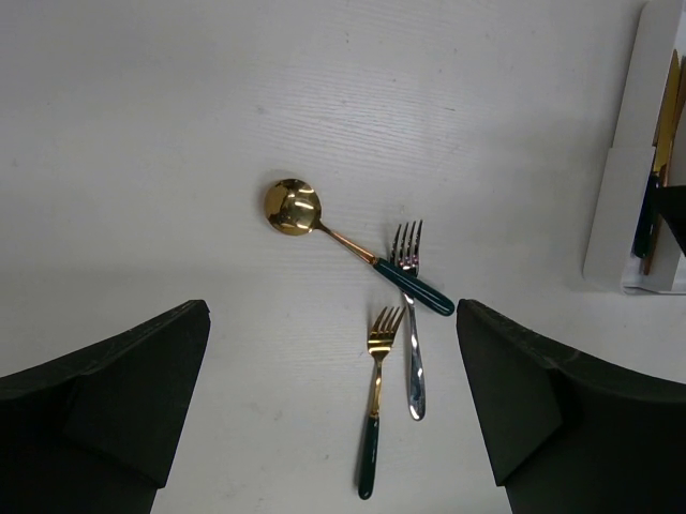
1. Depth estimate for pixel (x=475, y=321), please. Measure in centimeters. Return JSON.
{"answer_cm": 13.0}
2. Need the closer of pixel (x=221, y=230) and pixel (x=372, y=435) to the camera. Return JSON.
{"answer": "pixel (x=221, y=230)"}
3. what depth is pixel (x=36, y=259) at
Measure in centimeters. Return JSON.
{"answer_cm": 26.8}
4. how far between pixel (x=475, y=321) and pixel (x=221, y=230)
Measure in centimeters. Return JSON.
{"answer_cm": 21.7}
5. Has pixel (x=132, y=60) got more than 40 centimetres of space between it and the camera? Return JSON.
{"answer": false}
6. For my depth test, please say which of pixel (x=562, y=24) and pixel (x=21, y=381) is the farther object. Return JSON.
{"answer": "pixel (x=562, y=24)"}
